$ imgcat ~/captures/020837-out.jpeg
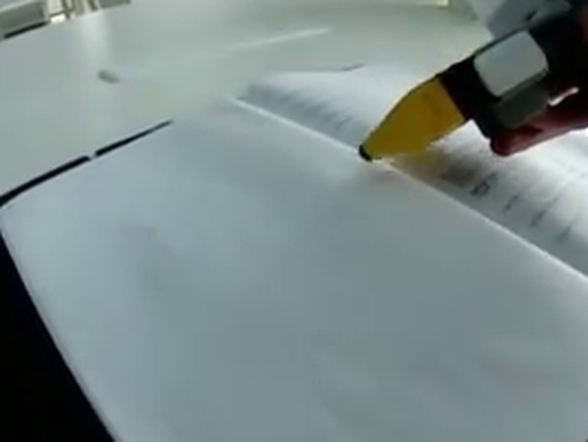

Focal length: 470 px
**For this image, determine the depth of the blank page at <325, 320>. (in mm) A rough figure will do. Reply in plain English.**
Around 169 mm.

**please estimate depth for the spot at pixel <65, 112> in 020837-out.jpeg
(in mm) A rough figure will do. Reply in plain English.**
373 mm.

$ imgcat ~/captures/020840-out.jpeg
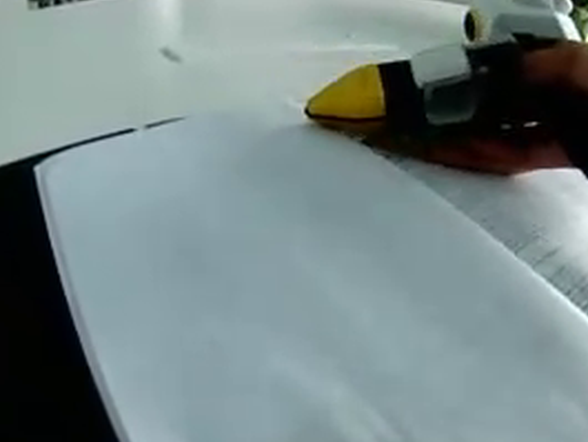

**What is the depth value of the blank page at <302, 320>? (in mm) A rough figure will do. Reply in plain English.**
It's roughly 171 mm from the lens.

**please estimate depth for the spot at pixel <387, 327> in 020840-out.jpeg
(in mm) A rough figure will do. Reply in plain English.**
I'd estimate 170 mm.

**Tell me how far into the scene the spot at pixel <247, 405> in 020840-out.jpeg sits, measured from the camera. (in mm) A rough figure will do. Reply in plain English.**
140 mm.

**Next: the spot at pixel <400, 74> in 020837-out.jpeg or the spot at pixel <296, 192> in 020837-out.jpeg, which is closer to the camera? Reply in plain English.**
The spot at pixel <296, 192> in 020837-out.jpeg is closer.

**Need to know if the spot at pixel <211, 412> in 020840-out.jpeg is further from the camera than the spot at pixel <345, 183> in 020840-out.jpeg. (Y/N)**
N

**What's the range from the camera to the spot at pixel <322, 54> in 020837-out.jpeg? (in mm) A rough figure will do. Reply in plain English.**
Depth: 481 mm.

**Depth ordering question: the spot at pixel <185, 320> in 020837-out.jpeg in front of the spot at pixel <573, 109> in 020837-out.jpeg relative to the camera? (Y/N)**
Y

